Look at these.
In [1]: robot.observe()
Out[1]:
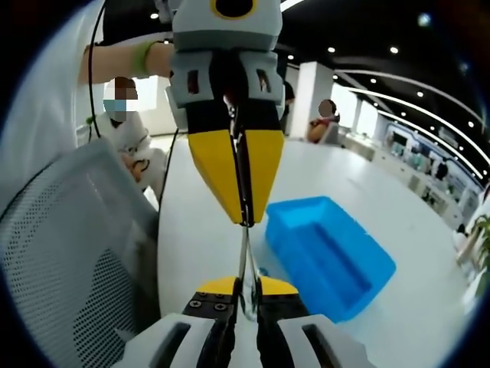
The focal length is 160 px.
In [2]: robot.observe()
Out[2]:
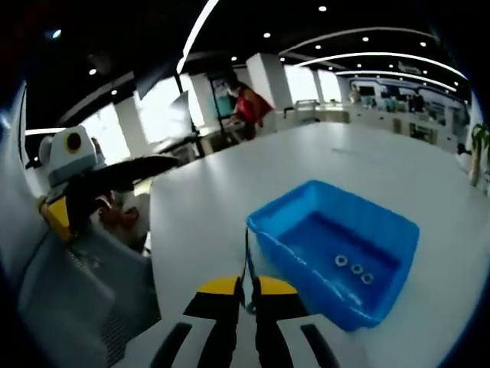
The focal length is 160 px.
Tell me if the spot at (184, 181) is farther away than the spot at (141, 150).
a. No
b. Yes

a.

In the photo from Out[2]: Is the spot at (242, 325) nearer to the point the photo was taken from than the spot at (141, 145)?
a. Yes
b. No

a.

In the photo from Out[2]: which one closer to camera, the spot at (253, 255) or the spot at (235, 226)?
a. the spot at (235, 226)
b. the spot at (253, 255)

b.

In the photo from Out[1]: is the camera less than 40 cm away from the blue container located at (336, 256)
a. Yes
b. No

a.

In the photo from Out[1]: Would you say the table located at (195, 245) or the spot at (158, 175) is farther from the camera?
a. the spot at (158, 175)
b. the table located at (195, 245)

a.

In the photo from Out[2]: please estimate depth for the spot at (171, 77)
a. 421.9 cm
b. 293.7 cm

b.

